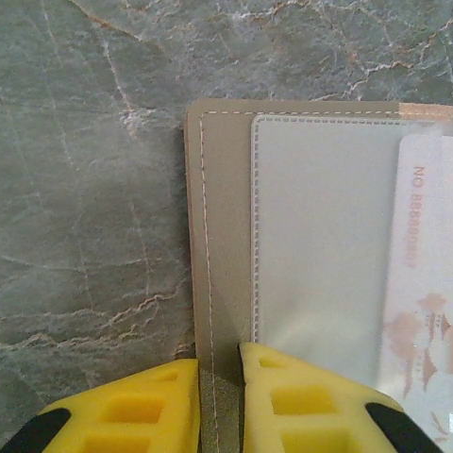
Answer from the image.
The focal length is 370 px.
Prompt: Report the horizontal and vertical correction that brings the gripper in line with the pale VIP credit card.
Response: 6.7 cm right, 1.0 cm down

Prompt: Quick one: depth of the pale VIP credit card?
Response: 10.6 cm

